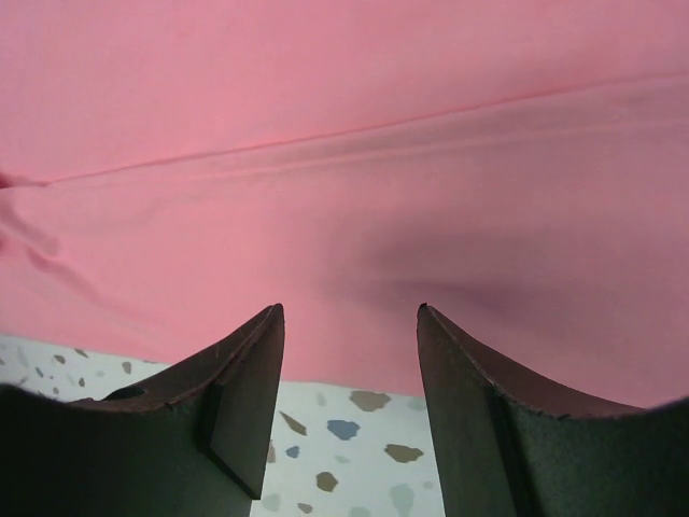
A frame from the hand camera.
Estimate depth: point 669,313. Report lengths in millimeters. 135 mm
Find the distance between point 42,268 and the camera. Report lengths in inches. 11.2 in
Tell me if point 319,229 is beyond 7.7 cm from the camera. Yep
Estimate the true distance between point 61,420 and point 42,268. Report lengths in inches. 12.0 in
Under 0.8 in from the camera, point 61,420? Nope
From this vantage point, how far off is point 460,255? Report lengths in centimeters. 15.9 cm
